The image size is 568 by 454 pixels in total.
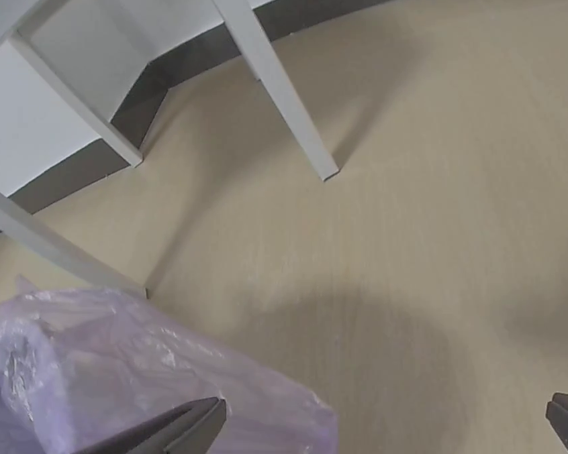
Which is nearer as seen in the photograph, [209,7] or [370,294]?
[370,294]

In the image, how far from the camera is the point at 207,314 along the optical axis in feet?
1.459

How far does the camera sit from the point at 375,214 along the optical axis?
39.9 cm

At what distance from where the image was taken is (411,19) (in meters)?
0.607

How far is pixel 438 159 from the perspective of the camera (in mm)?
395

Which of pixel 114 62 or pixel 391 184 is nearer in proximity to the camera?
pixel 391 184

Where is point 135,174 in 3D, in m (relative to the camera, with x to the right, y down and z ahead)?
(-0.323, -0.112, 0.753)

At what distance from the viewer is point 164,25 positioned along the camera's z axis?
31.41 inches

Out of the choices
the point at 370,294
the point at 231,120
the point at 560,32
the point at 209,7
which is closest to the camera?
the point at 370,294

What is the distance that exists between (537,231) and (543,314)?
0.090 meters

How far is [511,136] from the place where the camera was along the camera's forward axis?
0.359 meters

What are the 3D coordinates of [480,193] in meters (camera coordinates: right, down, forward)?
(0.215, -0.039, 0.343)

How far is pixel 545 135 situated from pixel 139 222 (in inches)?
25.96

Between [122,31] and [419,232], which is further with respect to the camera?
[122,31]

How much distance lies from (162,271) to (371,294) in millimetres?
331

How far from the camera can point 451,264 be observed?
0.320m

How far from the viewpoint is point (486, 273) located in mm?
296

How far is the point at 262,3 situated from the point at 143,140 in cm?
41.9

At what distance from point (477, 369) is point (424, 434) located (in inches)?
2.93

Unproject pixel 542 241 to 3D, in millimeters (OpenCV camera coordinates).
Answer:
(252, 14, 280)

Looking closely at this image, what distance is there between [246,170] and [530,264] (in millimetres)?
430

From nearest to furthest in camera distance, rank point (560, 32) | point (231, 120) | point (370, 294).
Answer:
point (370, 294), point (560, 32), point (231, 120)

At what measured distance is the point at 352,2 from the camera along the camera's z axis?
706 mm
